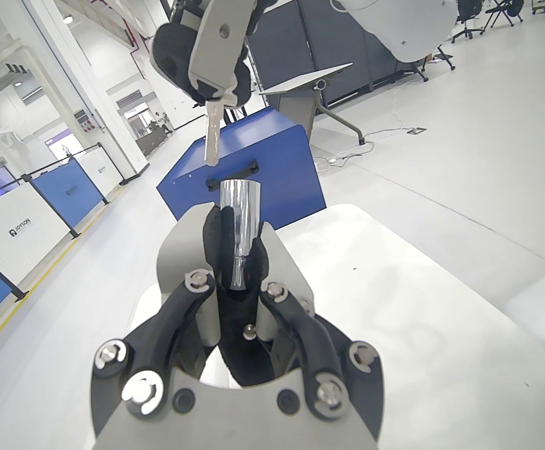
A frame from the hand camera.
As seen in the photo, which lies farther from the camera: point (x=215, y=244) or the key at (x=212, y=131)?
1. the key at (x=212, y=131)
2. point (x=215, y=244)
1.
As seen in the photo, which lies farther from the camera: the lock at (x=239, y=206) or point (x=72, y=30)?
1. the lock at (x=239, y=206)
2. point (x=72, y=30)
2.
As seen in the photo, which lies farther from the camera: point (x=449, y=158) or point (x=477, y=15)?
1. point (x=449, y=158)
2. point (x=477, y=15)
2.
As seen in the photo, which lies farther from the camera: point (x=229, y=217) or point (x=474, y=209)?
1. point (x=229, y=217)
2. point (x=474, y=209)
2.
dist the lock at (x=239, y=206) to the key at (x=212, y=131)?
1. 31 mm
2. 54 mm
2.
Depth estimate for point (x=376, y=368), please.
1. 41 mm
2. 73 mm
2.
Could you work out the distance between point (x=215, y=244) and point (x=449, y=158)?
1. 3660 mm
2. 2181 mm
2.
